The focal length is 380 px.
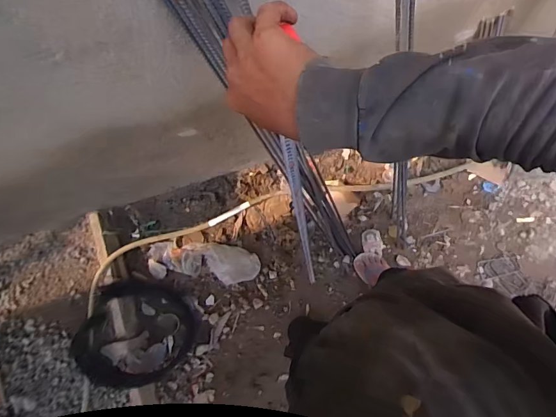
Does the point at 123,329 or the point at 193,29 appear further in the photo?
the point at 123,329

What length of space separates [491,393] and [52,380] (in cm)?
186.9

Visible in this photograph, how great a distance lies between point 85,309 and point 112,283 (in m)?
0.14

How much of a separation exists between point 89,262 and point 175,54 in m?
1.20

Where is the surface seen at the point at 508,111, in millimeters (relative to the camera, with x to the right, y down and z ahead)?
(149, -63, 234)

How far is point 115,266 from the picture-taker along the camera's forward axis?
158.7 cm

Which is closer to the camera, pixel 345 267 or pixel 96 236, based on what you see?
pixel 345 267

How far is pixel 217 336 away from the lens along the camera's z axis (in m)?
1.59

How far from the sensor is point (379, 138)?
0.937ft

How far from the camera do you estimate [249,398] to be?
1573 millimetres

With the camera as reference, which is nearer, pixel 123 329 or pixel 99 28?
pixel 99 28

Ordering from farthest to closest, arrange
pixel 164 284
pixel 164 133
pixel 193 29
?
pixel 164 284
pixel 164 133
pixel 193 29

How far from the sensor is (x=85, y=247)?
164.5 centimetres

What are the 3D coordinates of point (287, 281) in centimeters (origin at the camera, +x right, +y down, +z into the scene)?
(4.1, 29.3, 154.0)

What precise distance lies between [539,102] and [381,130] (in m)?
0.10

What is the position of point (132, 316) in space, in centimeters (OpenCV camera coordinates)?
(-58.1, 43.5, 160.1)

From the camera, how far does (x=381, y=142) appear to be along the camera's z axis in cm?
28.9

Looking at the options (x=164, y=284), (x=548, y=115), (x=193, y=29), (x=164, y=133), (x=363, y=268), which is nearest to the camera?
(x=548, y=115)

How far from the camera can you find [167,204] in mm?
1619

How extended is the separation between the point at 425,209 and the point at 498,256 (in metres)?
0.32

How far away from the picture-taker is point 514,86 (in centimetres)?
22.9

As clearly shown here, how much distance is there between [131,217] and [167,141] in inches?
23.01

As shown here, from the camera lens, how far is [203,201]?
1611 millimetres
